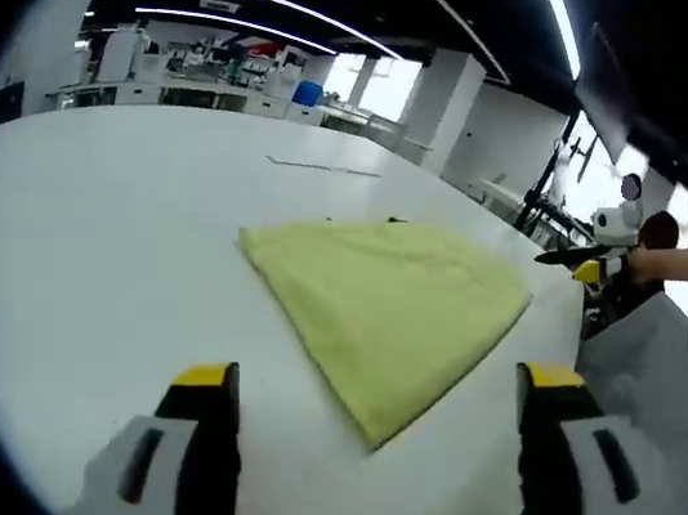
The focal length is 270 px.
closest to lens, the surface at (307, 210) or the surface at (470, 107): the surface at (307, 210)
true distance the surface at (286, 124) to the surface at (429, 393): 1.0m
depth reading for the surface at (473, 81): 3.5m
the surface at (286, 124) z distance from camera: 0.9m
